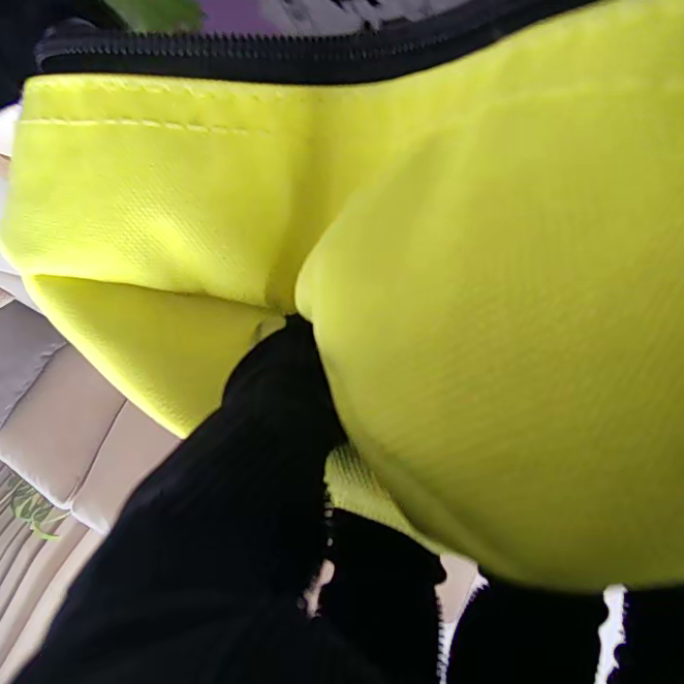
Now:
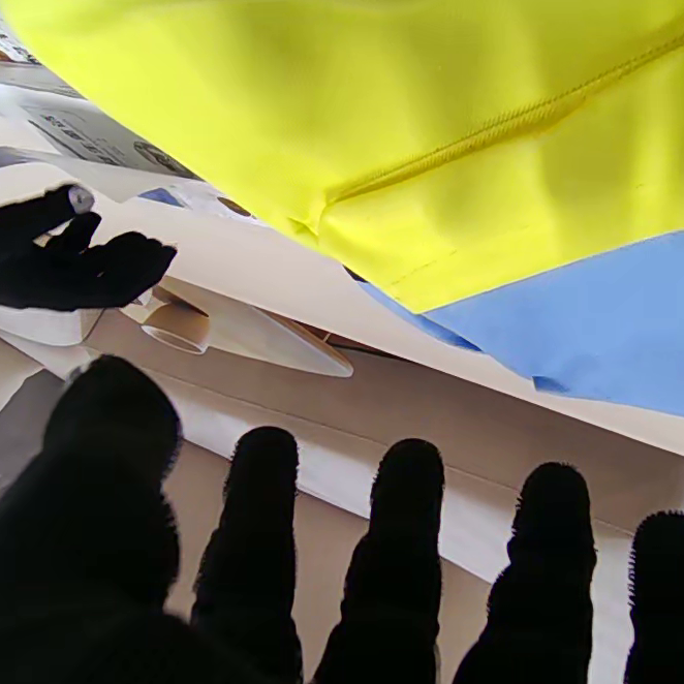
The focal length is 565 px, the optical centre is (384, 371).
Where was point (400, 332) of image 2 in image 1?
hidden
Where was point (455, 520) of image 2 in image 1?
hidden
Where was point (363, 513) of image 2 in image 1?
hidden
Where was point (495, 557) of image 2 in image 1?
hidden
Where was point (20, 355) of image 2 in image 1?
out of view
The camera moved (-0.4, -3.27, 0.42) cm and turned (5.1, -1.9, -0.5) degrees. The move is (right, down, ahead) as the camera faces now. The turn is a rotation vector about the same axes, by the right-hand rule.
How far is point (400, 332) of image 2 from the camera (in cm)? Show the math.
Match in image 1: hidden, so can't triangulate
Depth by eye ≈ 53.1 cm
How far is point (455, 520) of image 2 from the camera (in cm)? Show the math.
Match in image 1: hidden, so can't triangulate
Depth by eye ≈ 57.2 cm
